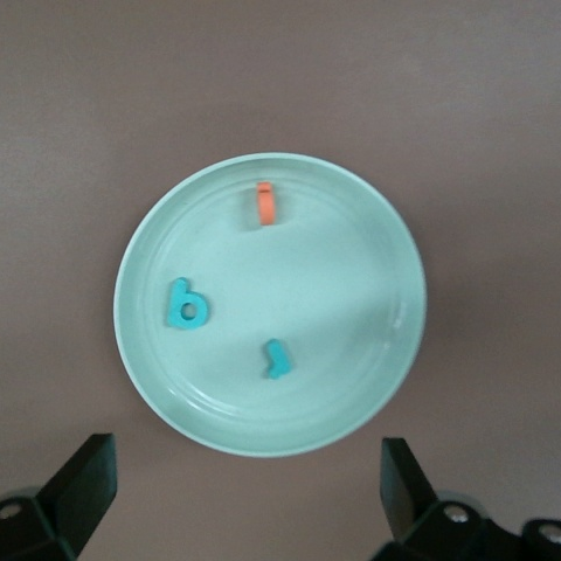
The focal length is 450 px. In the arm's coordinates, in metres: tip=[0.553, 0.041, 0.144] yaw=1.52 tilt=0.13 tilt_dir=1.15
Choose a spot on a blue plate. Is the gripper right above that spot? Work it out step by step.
Blue plate: at (268, 338)
Spot straight below the gripper: (237, 336)
Gap right in the picture ~ 0.021 m
Gap up in the picture ~ -0.003 m
Picture right, in the arm's axes = (cos(yaw), sin(yaw)) = (cos(1.52), sin(1.52)) = (0.051, 0.999)
Picture up, in the arm's axes = (-sin(yaw), cos(yaw)) = (-0.999, 0.051)
Move = gap right * picture right + gap up * picture up = 0.021 * (0.051, 0.999) + (-0.003) * (-0.999, 0.051) = (0.004, 0.021) m
Goal = tip + move = (0.553, 0.041) + (0.004, 0.021) = (0.557, 0.062) m
Distance to move = sqrt(0.004**2 + 0.021**2) = 0.021 m
Lined up (within 0.02 m)? 0.021 >= 0.02, so no
